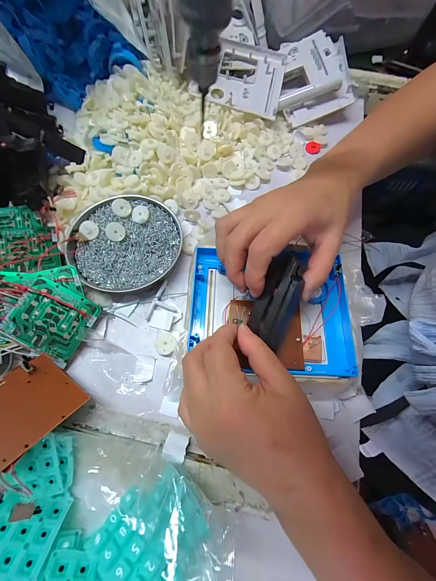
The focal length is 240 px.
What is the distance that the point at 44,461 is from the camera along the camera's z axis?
0.199m

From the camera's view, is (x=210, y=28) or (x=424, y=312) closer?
(x=210, y=28)

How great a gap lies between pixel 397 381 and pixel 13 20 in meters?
0.740

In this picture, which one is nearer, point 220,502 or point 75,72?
point 220,502

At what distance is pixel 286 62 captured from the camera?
408mm

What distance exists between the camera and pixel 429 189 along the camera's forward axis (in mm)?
755

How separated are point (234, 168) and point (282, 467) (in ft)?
1.196

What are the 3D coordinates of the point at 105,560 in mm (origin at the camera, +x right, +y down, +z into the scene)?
(-83, 200, 170)

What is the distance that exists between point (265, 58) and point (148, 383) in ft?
1.712

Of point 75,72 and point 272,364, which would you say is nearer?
point 272,364

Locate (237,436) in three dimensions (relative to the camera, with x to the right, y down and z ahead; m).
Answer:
(0.011, 0.086, 0.136)

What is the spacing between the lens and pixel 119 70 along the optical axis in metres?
0.372

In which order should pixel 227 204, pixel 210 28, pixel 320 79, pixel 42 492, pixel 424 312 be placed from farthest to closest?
1. pixel 320 79
2. pixel 227 204
3. pixel 424 312
4. pixel 42 492
5. pixel 210 28

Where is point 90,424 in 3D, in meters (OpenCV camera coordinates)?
(-0.129, 0.136, 0.239)

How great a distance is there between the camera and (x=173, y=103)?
360mm

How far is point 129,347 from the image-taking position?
0.268 metres

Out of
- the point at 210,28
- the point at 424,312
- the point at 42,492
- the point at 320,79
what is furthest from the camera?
the point at 320,79

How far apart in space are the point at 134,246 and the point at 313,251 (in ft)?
0.719

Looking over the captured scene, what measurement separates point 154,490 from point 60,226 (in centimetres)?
30.9

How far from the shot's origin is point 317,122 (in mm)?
407

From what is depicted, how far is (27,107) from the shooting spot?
32.7cm

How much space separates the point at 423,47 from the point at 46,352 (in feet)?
2.638

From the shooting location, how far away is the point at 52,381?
0.226 meters
